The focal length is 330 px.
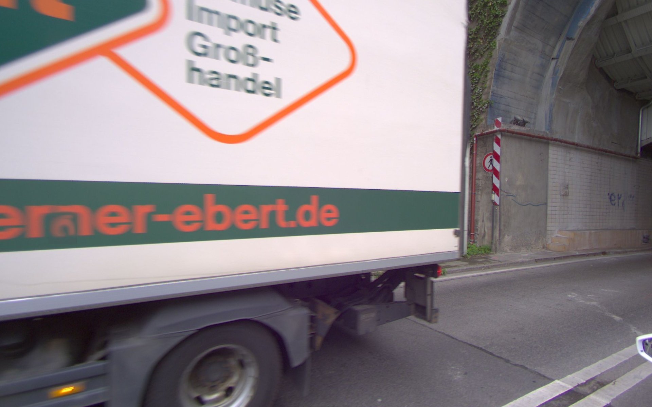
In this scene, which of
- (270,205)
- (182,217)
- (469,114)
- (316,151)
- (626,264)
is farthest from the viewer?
(626,264)

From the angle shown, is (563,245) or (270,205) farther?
(563,245)

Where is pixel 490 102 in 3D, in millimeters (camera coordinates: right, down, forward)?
(1454, -891, 2999)

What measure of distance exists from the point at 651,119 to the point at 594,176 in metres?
3.98

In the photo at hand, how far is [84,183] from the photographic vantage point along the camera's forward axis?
1.50 meters

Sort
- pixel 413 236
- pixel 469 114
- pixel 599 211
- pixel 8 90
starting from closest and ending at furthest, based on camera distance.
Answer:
pixel 8 90 < pixel 413 236 < pixel 469 114 < pixel 599 211

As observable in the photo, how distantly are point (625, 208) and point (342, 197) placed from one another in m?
17.2

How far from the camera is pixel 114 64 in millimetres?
1571

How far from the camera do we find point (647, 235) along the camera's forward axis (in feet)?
46.1

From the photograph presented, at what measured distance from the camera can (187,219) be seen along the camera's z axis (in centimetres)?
177

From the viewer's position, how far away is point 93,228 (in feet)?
4.97

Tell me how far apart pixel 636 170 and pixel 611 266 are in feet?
30.6

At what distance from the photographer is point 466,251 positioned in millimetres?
2923

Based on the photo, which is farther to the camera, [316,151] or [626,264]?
[626,264]

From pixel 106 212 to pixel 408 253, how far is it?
1.96 m

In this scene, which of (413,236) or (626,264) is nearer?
(413,236)

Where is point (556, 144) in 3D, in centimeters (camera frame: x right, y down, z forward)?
(782, -203, 1146)

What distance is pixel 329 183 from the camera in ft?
7.25

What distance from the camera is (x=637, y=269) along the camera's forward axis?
812cm

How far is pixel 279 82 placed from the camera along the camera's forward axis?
1994mm

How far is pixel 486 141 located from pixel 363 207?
1.44 metres

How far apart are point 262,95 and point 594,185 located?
15161 millimetres

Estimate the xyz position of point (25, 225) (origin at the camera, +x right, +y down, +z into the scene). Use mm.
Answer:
(-1232, 77, 1360)
